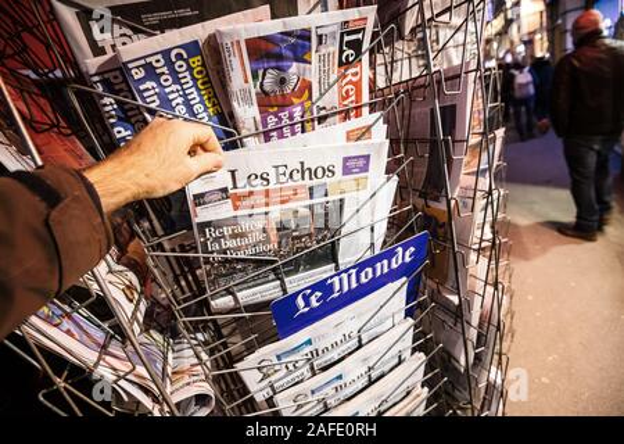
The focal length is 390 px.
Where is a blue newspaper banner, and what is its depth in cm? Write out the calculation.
Position in the image: (351, 286)
Endpoints: (275, 321), (426, 250)
Size in the image = sqrt((426 - 275)**2 + (321 - 250)**2) = 167 px
Physical size ~ 27.2 cm
Distance = focal length * physical size / size in the image = 390 * 27.2 / 167 = 63.5 cm
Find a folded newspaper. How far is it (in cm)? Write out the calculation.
Position in the image: (283, 217)
Endpoints: (204, 261), (384, 161)
Size in the image = sqrt((384 - 204)**2 + (261 - 161)**2) = 206 px
Physical size ~ 30.9 cm
Distance = focal length * physical size / size in the image = 390 * 30.9 / 206 = 58.5 cm
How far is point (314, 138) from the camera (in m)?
0.56
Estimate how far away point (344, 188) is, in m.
0.60
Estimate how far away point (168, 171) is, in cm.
47.0
